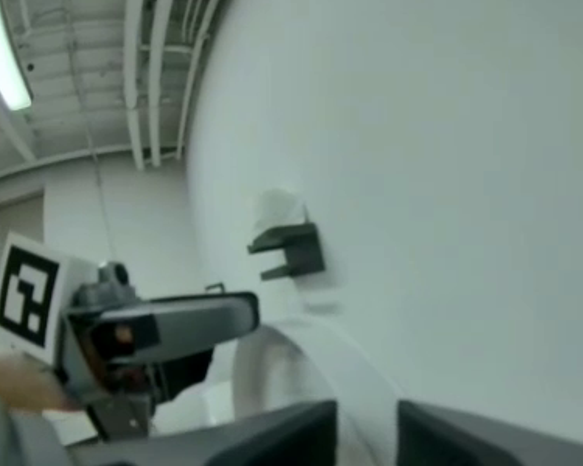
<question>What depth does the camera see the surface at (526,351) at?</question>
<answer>around 13.7 cm</answer>
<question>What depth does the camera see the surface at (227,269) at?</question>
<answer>around 128.3 cm</answer>
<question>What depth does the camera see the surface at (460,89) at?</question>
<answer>around 20.1 cm</answer>
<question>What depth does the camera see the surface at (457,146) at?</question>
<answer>around 21.1 cm</answer>
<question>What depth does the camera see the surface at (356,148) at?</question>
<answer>around 35.2 cm</answer>
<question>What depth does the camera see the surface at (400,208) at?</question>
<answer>around 28.7 cm</answer>
